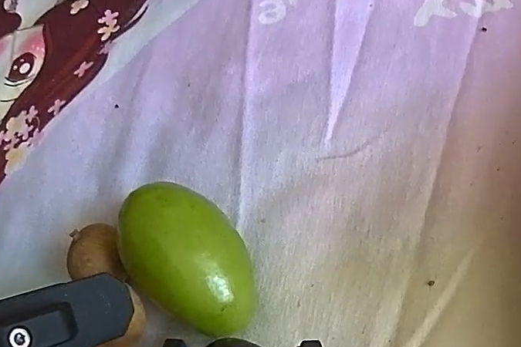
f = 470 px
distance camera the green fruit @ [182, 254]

13.8 cm

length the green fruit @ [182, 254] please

5.2 cm

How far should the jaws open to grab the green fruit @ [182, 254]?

3.4 cm

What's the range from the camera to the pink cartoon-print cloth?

15.4 cm

